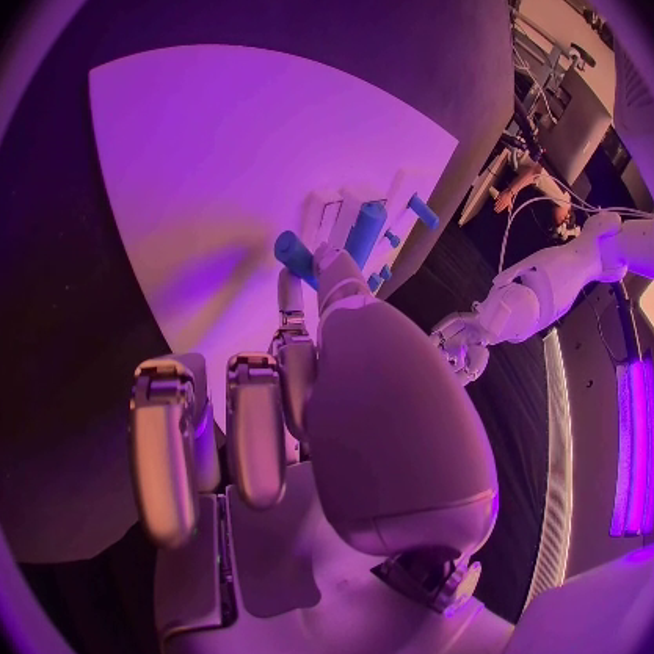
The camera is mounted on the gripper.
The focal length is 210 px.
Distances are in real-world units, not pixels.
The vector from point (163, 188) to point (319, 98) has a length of 83 millimeters.
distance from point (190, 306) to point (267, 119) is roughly 93 millimeters
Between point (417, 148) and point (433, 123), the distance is 32 millimeters.
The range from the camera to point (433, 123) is 169 millimeters.
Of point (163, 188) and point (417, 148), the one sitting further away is point (417, 148).
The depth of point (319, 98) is 87 millimeters.
